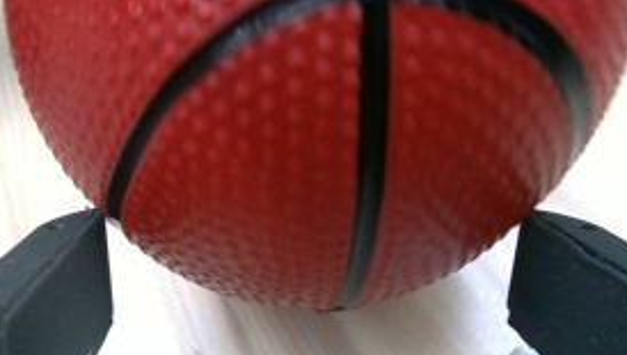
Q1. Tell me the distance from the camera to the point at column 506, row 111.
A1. 6.7 cm

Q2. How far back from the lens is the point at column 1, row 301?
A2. 5.9 cm

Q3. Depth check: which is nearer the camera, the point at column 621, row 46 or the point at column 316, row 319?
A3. the point at column 621, row 46

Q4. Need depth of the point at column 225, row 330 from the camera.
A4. 14.9 cm

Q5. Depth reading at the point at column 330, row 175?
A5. 7.3 cm

